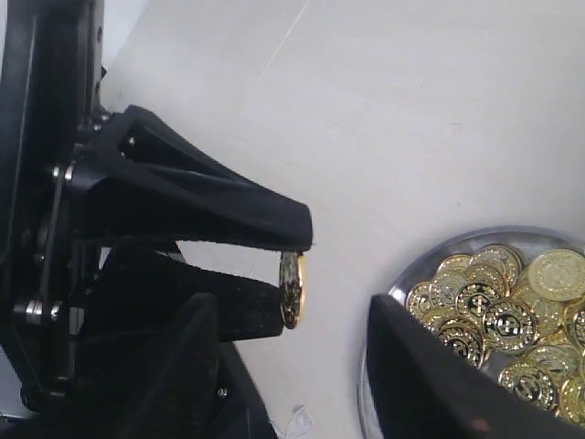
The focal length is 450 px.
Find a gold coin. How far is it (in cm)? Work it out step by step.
Location: (558, 272)
Opposite edges: (556, 250), (556, 300)
Size in the image = 300 − 250 = 50 px
Actual size ≈ 3.1 cm
Distance from the camera = focal length × actual size ÷ size in the image = 450 × 3.1 ÷ 50 = 27.9 cm
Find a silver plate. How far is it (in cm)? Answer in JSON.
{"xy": [533, 241], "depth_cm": 29.3}
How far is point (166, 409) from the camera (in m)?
0.076
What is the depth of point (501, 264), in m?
0.304
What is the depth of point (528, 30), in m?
0.385
